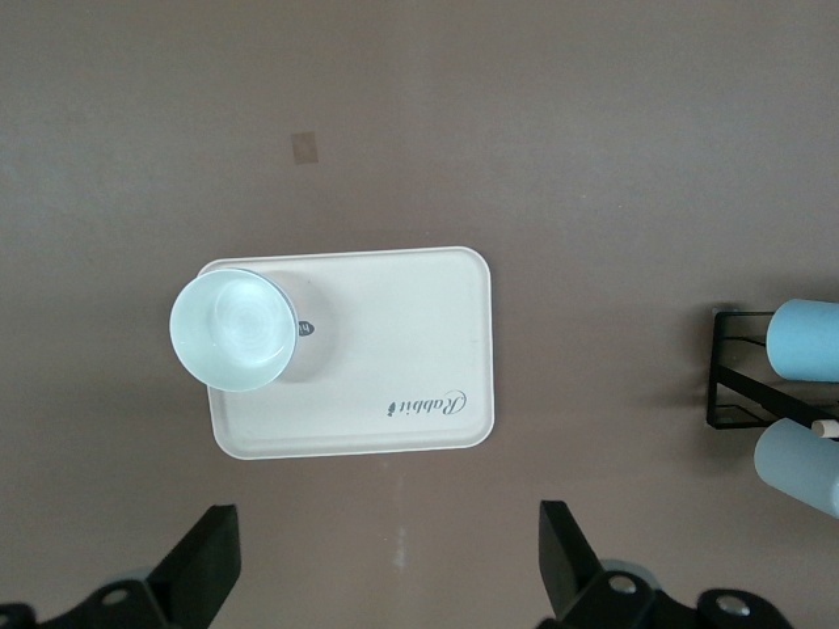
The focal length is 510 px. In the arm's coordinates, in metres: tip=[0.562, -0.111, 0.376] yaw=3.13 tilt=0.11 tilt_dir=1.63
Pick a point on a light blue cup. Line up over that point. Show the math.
Light blue cup: at (234, 320)
Where the gripper would land: (410, 307)
Offset right in the image ≈ -0.180 m
Offset up in the image ≈ -0.007 m
Image right, in the arm's axes = (cos(yaw), sin(yaw)) = (cos(3.13), sin(3.13)) = (-1.000, 0.012)
Image up, in the arm's axes = (-sin(yaw), cos(yaw)) = (-0.012, -1.000)
Move = offset right × image right + offset up × image up = -0.180 × (-1.000, 0.012) + (-0.007) × (-0.012, -1.000) = (0.180, 0.005) m
New position = tip + move = (0.562, -0.111) + (0.180, 0.005) = (0.742, -0.106) m
Length of the move = √(0.180² + 0.005²) = 0.180 m
Lined up before the move (within 0.02 m)? 0.180 ≥ 0.02, so no
